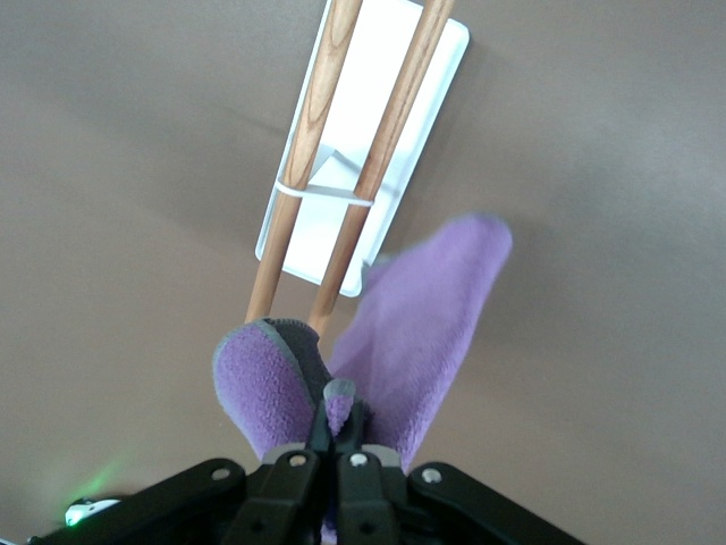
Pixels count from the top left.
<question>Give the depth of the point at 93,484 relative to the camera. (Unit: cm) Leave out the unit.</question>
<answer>59.5</answer>
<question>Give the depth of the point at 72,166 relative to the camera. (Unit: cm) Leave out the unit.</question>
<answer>40.2</answer>
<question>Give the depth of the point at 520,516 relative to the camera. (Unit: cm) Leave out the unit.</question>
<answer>9.6</answer>
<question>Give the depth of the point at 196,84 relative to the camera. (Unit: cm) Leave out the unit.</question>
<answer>35.9</answer>
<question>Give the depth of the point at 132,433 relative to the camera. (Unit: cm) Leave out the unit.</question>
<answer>54.4</answer>
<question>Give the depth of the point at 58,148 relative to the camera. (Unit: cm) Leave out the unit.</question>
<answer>39.6</answer>
